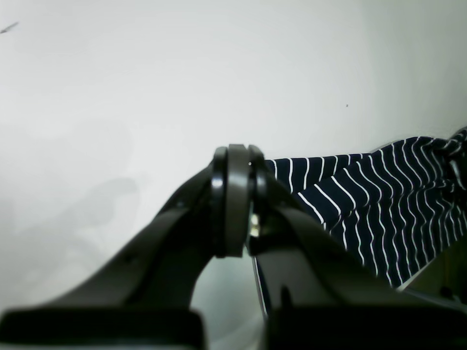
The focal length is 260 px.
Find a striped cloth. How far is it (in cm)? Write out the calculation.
Pixel: (398, 198)
Edge pixels: (401, 140), (425, 265)
Span in the image = √((425 - 401)² + (265 - 140)²) = 127 px
Actual span ≈ 21.0 cm
Depth = focal length × actual span / span in the image = 260 × 21.0 / 127 = 43.0 cm
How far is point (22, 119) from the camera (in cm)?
18.7
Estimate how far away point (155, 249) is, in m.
0.07
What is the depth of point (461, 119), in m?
0.53
